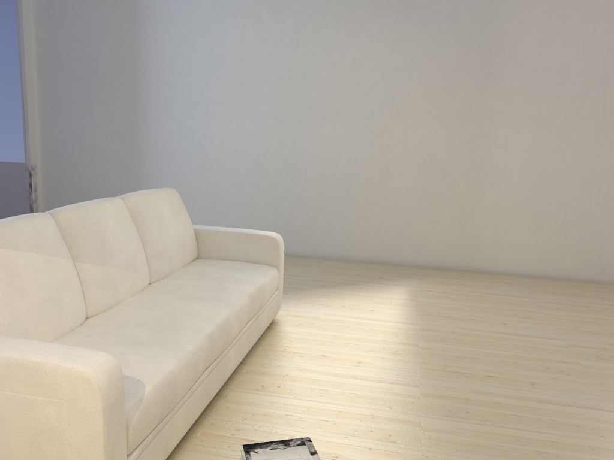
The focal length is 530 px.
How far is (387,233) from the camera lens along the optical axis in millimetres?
5114

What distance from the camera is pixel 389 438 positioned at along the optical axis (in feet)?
7.24

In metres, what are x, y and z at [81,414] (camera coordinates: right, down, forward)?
(-0.64, 0.52, 1.51)

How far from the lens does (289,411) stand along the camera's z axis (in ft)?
7.83

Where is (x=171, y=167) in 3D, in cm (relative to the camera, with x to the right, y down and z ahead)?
(-138, -64, 543)

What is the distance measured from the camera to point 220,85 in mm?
5185

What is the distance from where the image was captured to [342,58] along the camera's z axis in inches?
193

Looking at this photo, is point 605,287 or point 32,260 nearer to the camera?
point 32,260

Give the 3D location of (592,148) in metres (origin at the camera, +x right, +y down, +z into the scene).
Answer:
(2.48, -0.71, 4.63)

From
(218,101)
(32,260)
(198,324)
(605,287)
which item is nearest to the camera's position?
(32,260)

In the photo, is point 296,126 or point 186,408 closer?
point 186,408

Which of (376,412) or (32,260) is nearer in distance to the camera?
(32,260)

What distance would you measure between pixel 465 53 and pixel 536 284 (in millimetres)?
2127

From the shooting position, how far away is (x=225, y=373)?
8.33 feet

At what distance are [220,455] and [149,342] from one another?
1.69 feet

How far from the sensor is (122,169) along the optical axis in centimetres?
554

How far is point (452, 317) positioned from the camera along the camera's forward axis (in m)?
3.72

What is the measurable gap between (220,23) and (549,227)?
3603 millimetres

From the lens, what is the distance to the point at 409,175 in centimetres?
498

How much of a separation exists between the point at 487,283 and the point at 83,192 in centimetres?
419

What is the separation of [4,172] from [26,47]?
1.29m

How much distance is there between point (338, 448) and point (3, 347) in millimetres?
1275

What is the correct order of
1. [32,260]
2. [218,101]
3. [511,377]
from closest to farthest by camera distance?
[32,260] → [511,377] → [218,101]
